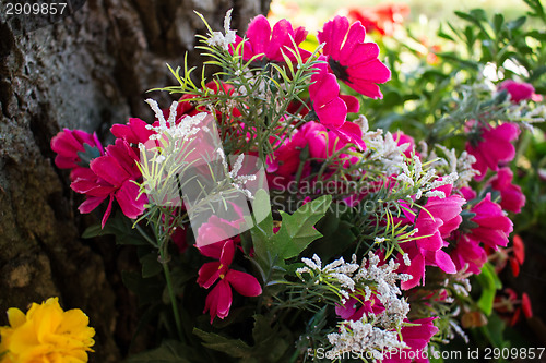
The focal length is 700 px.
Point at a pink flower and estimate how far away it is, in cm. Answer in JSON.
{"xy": [432, 237], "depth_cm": 43.0}
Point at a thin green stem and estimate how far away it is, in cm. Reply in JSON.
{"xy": [171, 294], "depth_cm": 48.9}
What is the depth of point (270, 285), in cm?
45.7
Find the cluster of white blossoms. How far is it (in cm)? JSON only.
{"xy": [370, 286], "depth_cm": 43.0}
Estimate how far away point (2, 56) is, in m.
0.500
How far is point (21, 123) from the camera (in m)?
0.514
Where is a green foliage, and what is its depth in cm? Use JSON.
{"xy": [286, 233], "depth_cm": 43.7}
